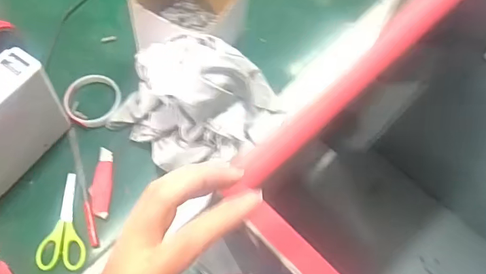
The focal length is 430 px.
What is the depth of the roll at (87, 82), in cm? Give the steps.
Edge pixels: (62, 101), (121, 101)
True size parallel to the image plane ~ 8.8 cm
Size in the image = 121 - 62 = 59 px
Distance = focal length * true size / size in the image = 430 * 8.8 / 59 = 64.1 cm
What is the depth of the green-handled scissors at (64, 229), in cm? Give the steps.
Edge pixels: (75, 176), (37, 268)
True size parallel to the image plane ~ 13.2 cm
Size in the image = sqrt((75 - 37)**2 + (268 - 176)**2) = 100 px
Distance = focal length * true size / size in the image = 430 * 13.2 / 100 = 56.8 cm
